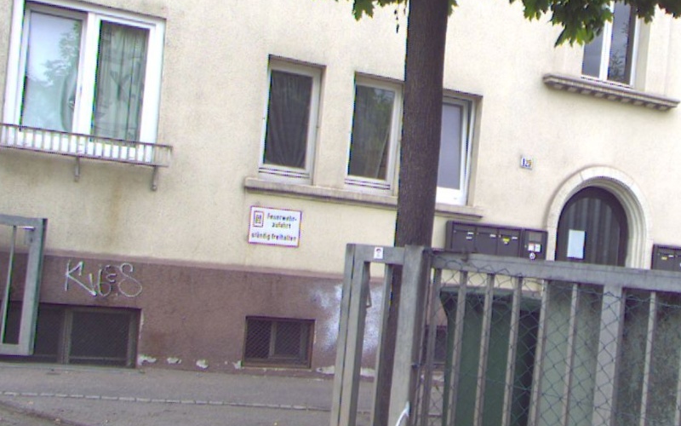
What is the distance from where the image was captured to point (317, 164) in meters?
8.32

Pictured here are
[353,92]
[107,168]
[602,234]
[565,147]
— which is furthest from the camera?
[602,234]

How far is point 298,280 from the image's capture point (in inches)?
322

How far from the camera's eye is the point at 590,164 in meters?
9.18

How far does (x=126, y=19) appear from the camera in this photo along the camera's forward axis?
7905 mm

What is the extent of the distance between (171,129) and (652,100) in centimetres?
528

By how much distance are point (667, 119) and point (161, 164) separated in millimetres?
5682

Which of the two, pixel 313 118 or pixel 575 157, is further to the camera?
pixel 575 157

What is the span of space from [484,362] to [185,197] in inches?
189

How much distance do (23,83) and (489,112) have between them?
4.39m

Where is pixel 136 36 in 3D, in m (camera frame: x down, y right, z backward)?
(-1.52, -1.79, -7.99)

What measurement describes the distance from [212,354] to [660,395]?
530 centimetres

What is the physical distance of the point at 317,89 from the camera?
8514 mm

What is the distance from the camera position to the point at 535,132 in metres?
8.98

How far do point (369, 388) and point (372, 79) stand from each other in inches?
117

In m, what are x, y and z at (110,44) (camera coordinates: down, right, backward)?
(-1.43, -2.01, -7.94)

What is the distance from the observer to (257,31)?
8.18 metres

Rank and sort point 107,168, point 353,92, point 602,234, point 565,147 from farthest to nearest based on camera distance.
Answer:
point 602,234 > point 565,147 > point 353,92 > point 107,168

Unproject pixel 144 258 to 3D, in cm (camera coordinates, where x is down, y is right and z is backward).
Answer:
(40, -173, -786)

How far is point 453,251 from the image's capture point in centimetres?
379

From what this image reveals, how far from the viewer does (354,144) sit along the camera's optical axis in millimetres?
8819

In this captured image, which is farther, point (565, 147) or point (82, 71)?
point (565, 147)
